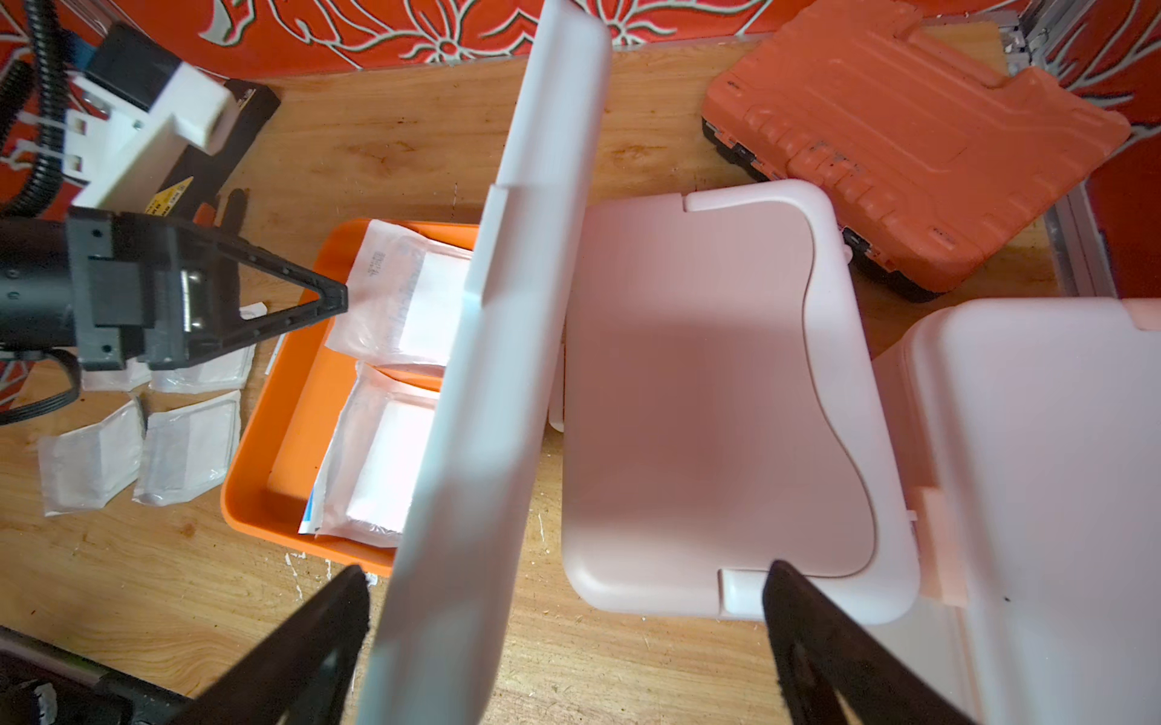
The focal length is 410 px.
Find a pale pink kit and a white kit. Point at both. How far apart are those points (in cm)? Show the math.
Pale pink kit: pixel (690, 407), depth ≈ 20.1 cm
White kit: pixel (1037, 471), depth ≈ 16.6 cm
Offset in the image plane ≈ 13.3 cm
Depth offset = 20.1 - 16.6 = 3.5 cm
Total distance = √(offset in the image plane² + depth offset²) = √(13.3² + 3.5²) = 13.8 cm
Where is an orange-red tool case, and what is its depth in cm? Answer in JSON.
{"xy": [910, 144], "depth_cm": 33.2}
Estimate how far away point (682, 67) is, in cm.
48.7
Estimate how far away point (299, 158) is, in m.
0.565
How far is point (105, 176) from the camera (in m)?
0.193
